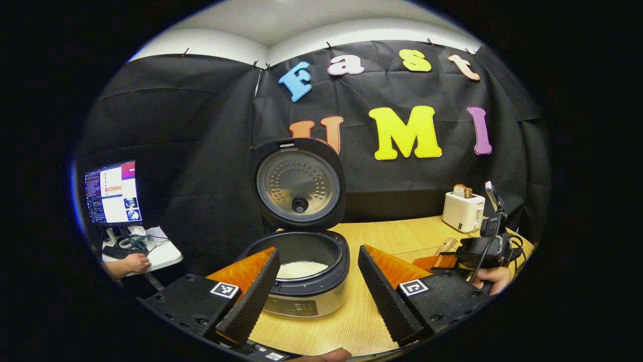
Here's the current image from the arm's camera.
Please report the distance between the lens and the open rice cooker at 301,281. Report lengths in mm. Return JSON.
Answer:
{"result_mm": 191}
Can you tell how far point 276,198 is from the camera (mm)? Return JSON.
Answer:
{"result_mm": 377}
Camera-to-point 416,219 range (mm)? Return JSON.
Answer:
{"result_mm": 674}
What's the depth to point 359,171 (mm)? Return JSON.
Answer:
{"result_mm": 745}
More than 600 millimetres between the camera and point 226,239? Return JSON.
Answer:
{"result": true}
Is point 431,222 set back farther from the camera than point 254,192? Return JSON.
Answer:
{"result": true}
Estimate the camera's range to point 307,158. Report lengths in mm. Return JSON.
Answer:
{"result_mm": 316}
